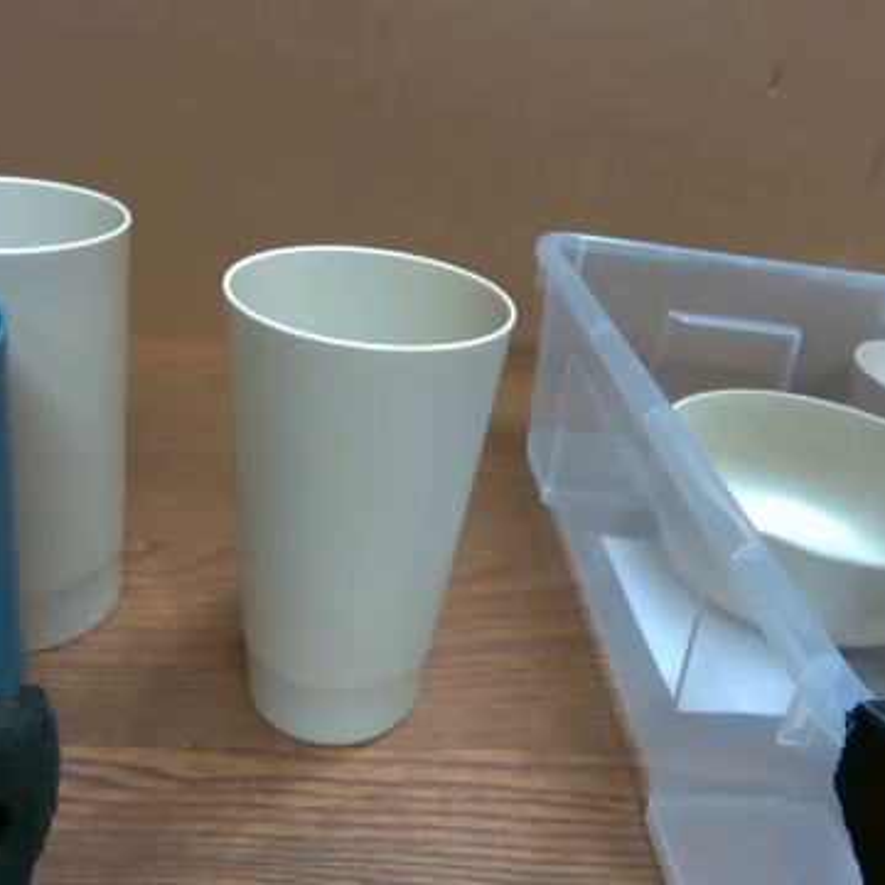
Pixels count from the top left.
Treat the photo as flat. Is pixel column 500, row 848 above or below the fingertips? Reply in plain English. In the photo, pixel column 500, row 848 is below the fingertips.
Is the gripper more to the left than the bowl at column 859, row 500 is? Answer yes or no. Yes.
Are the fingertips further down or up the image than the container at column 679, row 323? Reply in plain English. The fingertips are further down in the image.
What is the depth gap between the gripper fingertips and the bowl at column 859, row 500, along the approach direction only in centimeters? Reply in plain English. 30.3 cm along the approach axis.
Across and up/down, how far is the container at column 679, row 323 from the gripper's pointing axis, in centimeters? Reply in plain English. Move 14.0 cm right and 7.9 cm down.
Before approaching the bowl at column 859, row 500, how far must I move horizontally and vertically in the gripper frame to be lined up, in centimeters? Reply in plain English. It's 21.8 cm right and 14.4 cm down in the gripper's frame.
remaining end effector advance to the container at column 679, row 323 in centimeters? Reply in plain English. Approximately 41.3 cm.
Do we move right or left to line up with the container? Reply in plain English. I'd say right.
